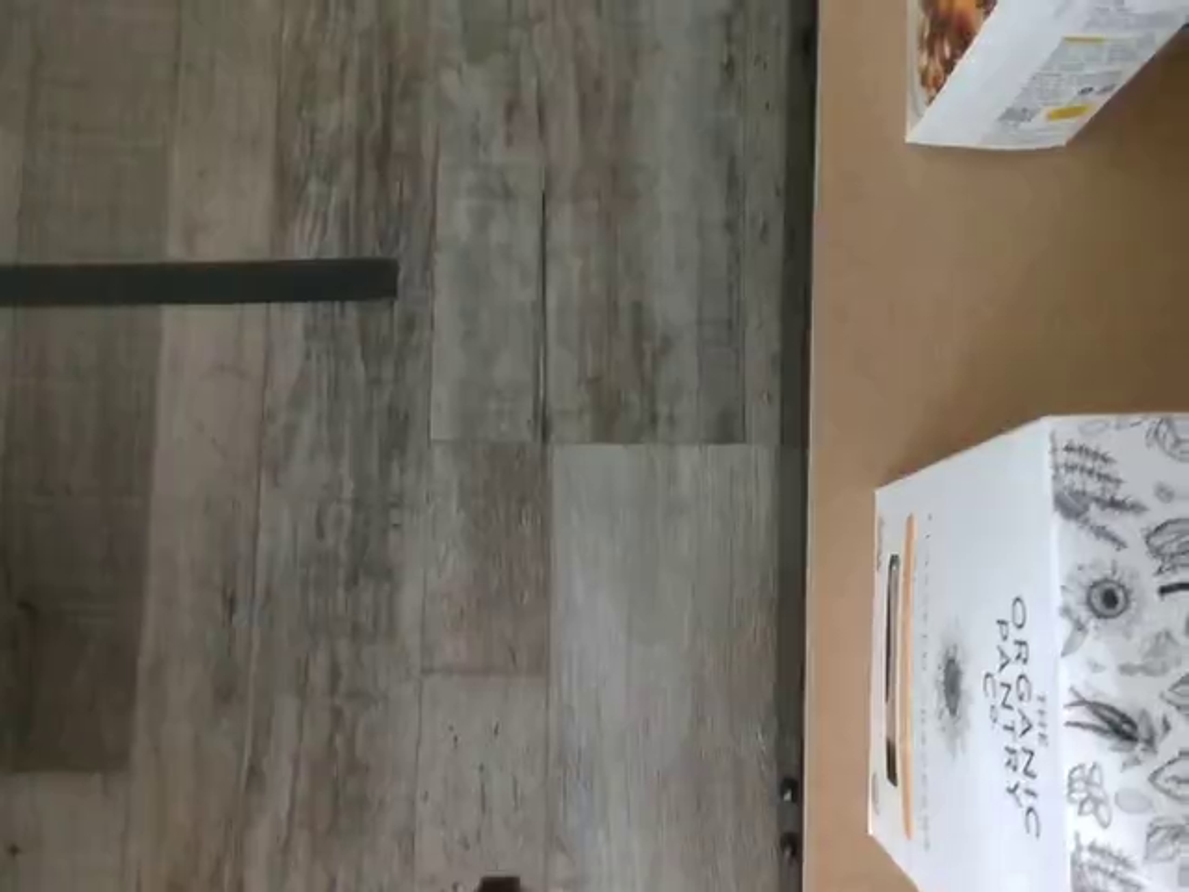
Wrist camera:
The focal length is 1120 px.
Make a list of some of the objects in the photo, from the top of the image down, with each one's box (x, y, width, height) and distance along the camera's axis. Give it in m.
- white food box: [907, 0, 282, 149]; 0.346 m
- white food box: [869, 414, 320, 478]; 0.228 m

